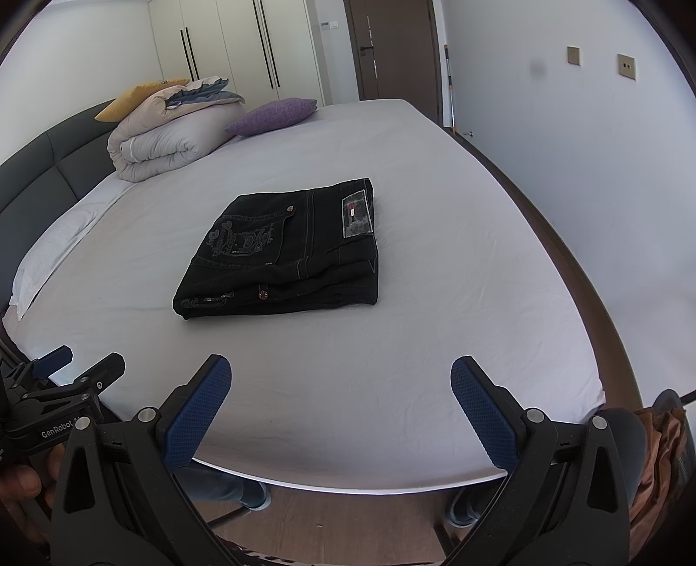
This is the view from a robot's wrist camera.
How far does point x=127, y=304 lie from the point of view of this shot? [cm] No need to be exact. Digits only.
34

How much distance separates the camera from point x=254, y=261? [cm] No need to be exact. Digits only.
31

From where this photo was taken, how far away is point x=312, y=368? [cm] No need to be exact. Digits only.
22

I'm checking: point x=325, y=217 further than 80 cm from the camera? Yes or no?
no

